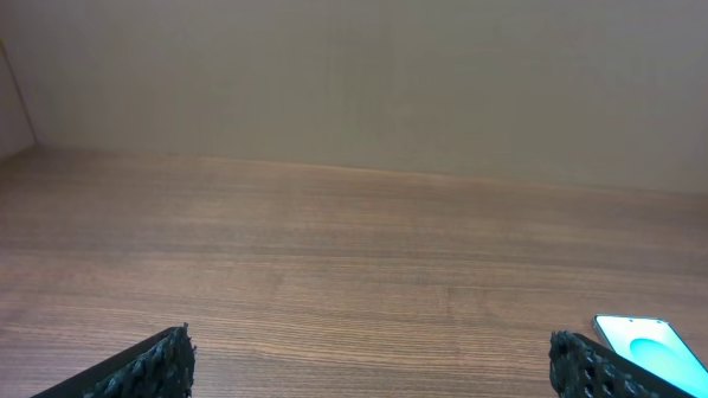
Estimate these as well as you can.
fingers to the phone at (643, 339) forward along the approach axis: 18.2 cm
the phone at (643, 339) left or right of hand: right
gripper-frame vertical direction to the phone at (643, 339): down
